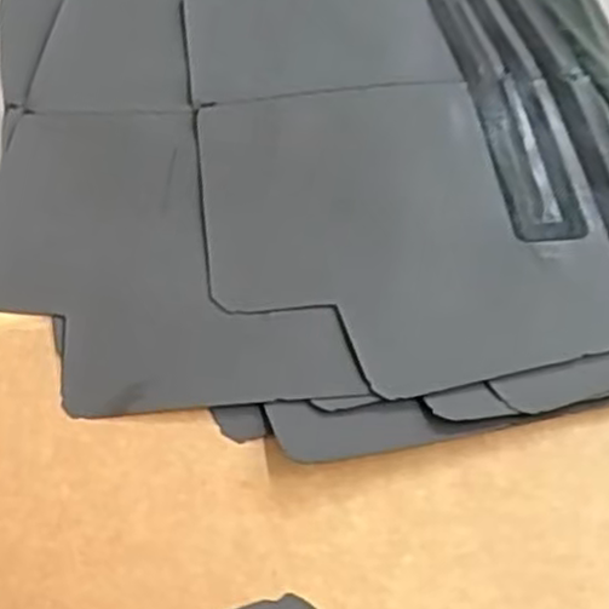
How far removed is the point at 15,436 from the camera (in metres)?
0.295

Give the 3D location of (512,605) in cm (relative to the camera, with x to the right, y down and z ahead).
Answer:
(6.4, 9.3, 26.8)

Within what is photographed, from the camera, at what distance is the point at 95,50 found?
1.405ft

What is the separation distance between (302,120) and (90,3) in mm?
156

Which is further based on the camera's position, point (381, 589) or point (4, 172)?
point (4, 172)

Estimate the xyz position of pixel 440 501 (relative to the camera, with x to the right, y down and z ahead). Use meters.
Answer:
(0.045, 0.066, 0.288)

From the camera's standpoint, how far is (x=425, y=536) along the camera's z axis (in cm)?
28.0

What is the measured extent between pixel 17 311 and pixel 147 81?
0.437 ft

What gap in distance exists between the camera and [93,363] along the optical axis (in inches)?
12.40

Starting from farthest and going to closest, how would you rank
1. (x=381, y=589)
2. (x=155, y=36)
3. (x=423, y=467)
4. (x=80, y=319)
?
1. (x=155, y=36)
2. (x=80, y=319)
3. (x=423, y=467)
4. (x=381, y=589)

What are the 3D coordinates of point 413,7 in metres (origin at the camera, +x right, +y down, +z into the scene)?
(0.050, -0.139, 0.435)

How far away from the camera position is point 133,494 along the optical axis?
0.932 ft

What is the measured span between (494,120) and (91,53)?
19.2 cm

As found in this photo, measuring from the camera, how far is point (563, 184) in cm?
36.4

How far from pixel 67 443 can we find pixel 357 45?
0.752 feet

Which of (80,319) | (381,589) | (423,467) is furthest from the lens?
(80,319)

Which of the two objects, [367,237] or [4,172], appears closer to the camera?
[367,237]

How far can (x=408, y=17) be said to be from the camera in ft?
1.394

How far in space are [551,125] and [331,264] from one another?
0.396ft

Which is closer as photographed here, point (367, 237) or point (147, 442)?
point (147, 442)

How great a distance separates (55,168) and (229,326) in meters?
0.120

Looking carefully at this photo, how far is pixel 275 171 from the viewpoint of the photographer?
36.3cm

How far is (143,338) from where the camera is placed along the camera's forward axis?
321 mm
